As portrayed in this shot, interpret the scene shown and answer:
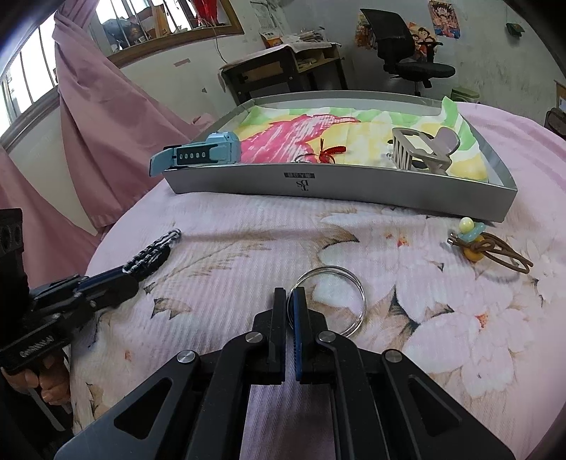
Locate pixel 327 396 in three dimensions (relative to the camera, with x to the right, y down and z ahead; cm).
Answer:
(2.0, 7.2, 7.9)

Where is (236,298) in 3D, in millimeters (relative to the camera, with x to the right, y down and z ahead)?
(-28, 34, 120)

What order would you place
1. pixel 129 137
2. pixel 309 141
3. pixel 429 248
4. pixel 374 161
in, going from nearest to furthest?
pixel 429 248 → pixel 374 161 → pixel 309 141 → pixel 129 137

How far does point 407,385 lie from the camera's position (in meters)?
0.05

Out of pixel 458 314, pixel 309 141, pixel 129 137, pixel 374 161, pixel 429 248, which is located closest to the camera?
pixel 458 314

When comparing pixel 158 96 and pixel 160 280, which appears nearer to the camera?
pixel 160 280

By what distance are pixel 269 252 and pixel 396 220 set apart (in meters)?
0.09

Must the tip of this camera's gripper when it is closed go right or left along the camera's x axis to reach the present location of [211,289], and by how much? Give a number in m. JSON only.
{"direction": "left", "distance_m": 0.046}

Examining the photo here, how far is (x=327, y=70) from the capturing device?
4.846 ft

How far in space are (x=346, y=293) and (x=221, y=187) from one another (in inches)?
5.44

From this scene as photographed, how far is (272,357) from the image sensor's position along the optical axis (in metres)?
0.07

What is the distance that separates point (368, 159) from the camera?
0.19m

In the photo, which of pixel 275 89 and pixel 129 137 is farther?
pixel 275 89

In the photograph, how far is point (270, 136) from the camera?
266mm

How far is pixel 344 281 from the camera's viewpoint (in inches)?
4.56

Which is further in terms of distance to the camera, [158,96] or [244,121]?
[158,96]

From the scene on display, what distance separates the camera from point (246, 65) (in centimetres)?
76.4

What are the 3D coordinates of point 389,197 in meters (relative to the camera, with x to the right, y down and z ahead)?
(0.074, -0.029, 0.139)

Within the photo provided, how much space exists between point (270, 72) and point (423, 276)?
1047 mm

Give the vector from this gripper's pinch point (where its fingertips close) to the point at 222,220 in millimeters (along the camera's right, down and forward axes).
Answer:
(-49, -50, 33)

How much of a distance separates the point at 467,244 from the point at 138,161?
2.232ft

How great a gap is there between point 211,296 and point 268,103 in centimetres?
35.3

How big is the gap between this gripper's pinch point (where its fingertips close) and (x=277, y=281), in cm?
1.4

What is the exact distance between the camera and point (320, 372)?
0.06m

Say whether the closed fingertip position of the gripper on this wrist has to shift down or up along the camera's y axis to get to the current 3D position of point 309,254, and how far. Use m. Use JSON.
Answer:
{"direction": "up", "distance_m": 0.027}

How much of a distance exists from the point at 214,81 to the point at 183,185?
0.96 meters

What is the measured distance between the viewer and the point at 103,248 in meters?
0.20
